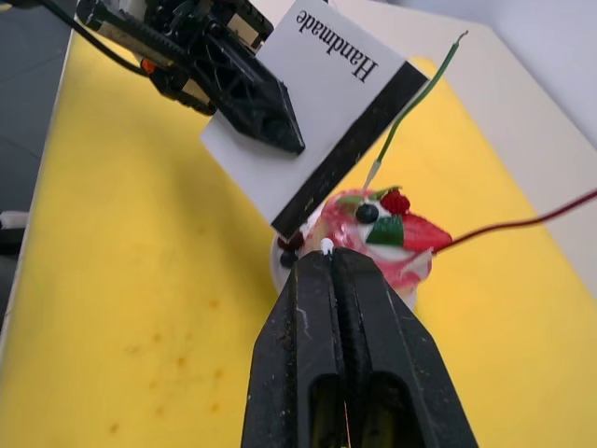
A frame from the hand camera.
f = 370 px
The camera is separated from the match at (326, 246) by 103 mm.
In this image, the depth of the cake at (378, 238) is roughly 237 mm.
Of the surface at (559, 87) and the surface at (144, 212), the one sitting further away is the surface at (559, 87).
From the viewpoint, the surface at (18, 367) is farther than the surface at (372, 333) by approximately 143 mm.
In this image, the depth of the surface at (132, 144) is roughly 313 mm.
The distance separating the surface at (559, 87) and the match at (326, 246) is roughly 816 mm.
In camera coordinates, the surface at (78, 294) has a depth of 235 mm.
